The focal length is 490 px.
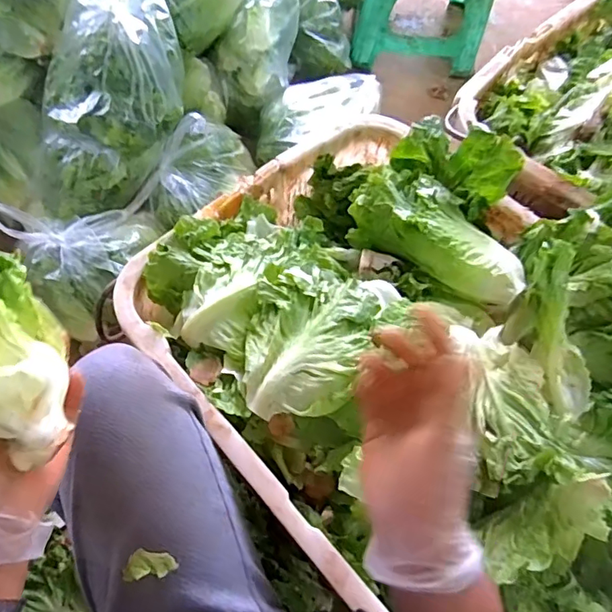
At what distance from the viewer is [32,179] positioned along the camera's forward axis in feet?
2.949

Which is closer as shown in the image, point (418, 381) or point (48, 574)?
point (418, 381)

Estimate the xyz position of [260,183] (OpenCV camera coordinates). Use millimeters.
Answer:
(-63, -158, 652)

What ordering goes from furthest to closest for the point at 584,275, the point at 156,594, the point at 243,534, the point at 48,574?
the point at 48,574, the point at 584,275, the point at 243,534, the point at 156,594

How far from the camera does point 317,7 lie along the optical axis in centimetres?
118.5

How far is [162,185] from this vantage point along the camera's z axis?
927mm

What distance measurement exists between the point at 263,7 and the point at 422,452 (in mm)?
987

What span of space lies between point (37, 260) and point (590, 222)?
2.582 feet

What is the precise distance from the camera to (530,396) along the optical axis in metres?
0.533

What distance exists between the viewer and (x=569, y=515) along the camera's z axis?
1.625 feet

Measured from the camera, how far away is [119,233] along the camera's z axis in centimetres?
86.5

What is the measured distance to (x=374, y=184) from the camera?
0.657 m

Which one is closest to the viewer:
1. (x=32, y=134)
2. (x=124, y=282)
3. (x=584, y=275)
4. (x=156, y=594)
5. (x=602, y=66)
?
(x=156, y=594)

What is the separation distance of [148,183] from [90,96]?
0.595 ft

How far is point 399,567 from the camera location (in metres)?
0.300

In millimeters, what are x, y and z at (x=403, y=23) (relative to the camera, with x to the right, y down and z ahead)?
(245, -753, 1426)

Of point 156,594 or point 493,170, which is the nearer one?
point 156,594

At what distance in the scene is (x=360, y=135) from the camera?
0.727 meters

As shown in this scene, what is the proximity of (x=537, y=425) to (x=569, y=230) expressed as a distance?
250 millimetres

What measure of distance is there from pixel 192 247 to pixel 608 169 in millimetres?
549

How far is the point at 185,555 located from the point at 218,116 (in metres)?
0.903

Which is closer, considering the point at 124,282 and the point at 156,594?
the point at 156,594

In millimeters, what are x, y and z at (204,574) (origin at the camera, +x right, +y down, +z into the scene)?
(-90, 235, 411)
